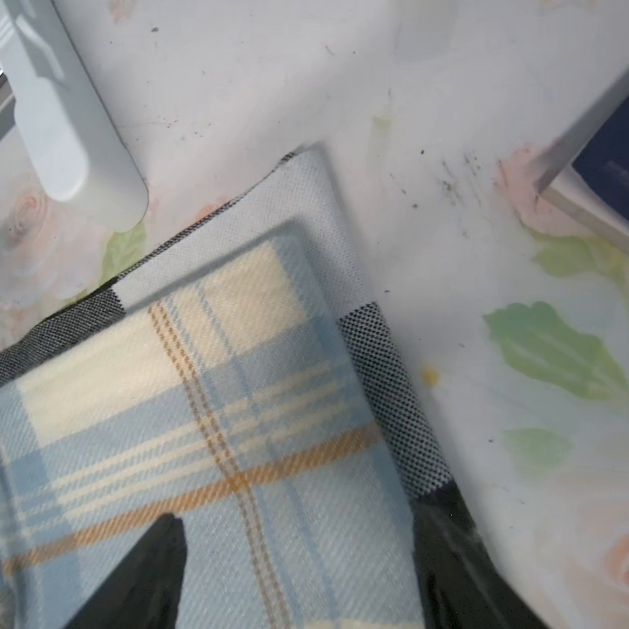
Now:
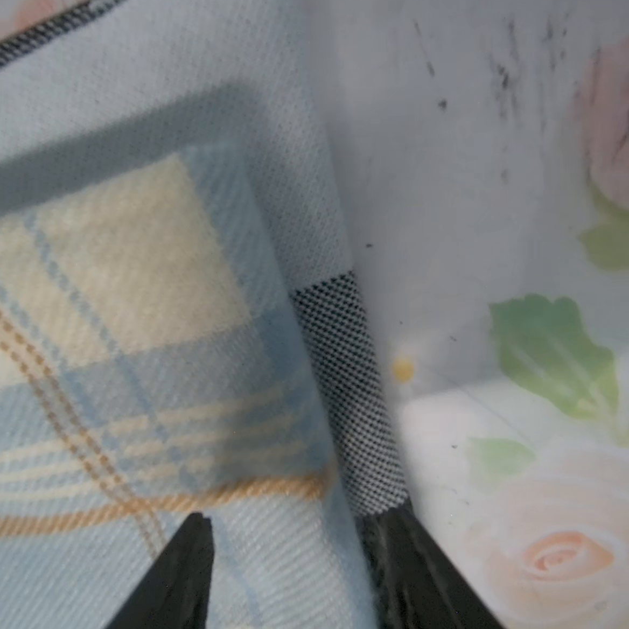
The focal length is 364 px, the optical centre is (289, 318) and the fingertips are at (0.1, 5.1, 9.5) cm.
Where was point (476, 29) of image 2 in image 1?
[424, 168]
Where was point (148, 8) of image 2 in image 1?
[255, 195]
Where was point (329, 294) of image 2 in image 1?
[360, 317]
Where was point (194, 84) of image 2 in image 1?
[277, 221]
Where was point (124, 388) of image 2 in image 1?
[235, 378]
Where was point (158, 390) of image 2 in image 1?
[254, 376]
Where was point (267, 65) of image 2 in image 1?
[312, 204]
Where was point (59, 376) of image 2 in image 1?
[199, 376]
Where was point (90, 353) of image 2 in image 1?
[218, 357]
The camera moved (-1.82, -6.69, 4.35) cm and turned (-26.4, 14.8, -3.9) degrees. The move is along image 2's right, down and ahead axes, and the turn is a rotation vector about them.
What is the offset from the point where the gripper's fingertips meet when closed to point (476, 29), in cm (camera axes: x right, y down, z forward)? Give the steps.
Match in image 1: (424, 168)
Lens distortion: small
With the camera's turn undone = (424, 168) rotated by (26.4, -14.8, 3.9) degrees = (372, -60)
Shift in x = 372 - 476 = -104 px
Pixels from centre = 372 - 289 = 83 px
Depth = (focal length × move right - pixels from centre × move ahead) / shift = (364 × (-1.82) - 83 × 4.35) / (-104) = (-662.48 - 361.05) / (-104) = -1023.53 / (-104) = 9.8 cm
Right of the camera ≈ 5.0 cm
Down from the camera ≈ -7.3 cm
From the fingertips = (right, down, depth) - fingertips = (5.0, -7.3, 9.8) - (0.1, 5.1, 9.5) = (4.9, -12.4, 0.3) cm
Would closing now pinch that exact spot? no
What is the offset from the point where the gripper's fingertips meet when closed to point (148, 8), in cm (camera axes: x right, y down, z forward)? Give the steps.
Match in image 1: (255, 195)
Lens distortion: small
With the camera's turn undone = (255, 195) rotated by (26.4, -14.8, 3.9) degrees = (142, -76)
Shift in y = -76 - 8 = -84 px
Pixels from centre = -76 - 318 = -394 px
Depth = (focal length × move down - pixels from centre × move ahead) / shift = (364 × (-6.69) - (-394) × 4.35) / (-84) = (-2435.16 - (-1713.9)) / (-84) = -721.26 / (-84) = 8.6 cm
Right of the camera ≈ -3.4 cm
Down from the camera ≈ -6.8 cm
From the fingertips = (right, down, depth) - fingertips = (-3.4, -6.8, 8.6) - (0.1, 5.1, 9.5) = (-3.5, -11.9, -0.9) cm
Would closing now pinch that exact spot? no
